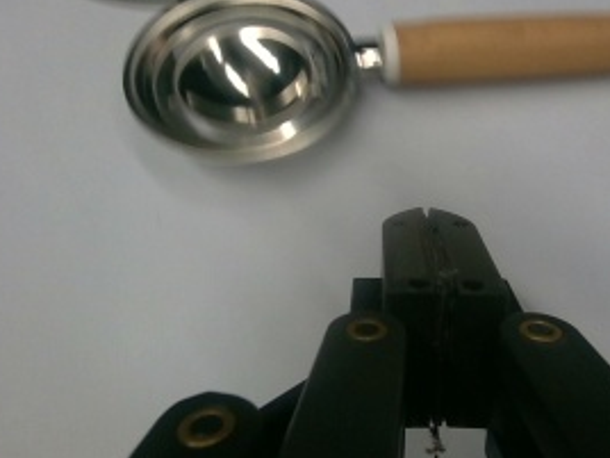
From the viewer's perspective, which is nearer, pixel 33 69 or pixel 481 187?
pixel 481 187

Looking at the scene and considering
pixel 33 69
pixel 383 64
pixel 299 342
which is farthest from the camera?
pixel 33 69

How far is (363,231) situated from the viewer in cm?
14.8

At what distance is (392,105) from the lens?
16.6 centimetres

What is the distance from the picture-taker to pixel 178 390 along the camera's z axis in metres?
0.14

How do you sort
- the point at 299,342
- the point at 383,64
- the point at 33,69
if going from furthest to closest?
the point at 33,69 > the point at 383,64 > the point at 299,342

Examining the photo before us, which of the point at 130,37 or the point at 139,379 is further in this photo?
the point at 130,37

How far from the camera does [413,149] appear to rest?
158 millimetres

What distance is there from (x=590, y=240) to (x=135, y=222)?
0.14m

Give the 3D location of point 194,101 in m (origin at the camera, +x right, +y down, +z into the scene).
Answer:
(-0.034, -0.040, 0.161)

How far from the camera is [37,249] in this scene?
6.15 inches

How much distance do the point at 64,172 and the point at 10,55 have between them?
0.187ft

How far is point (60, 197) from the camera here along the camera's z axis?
0.535ft

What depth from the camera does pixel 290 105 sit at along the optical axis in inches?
6.22

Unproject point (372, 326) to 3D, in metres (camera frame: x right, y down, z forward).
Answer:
(0.010, 0.015, 0.074)

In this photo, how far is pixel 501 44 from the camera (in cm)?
15.0

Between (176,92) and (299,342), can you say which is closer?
(299,342)

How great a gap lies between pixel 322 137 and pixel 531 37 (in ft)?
0.25

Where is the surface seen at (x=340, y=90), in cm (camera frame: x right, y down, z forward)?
(1.2, -4.4, 15.6)

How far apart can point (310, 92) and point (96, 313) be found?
0.295ft

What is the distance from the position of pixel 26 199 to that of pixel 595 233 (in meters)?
0.17

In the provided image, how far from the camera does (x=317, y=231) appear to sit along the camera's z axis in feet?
0.49
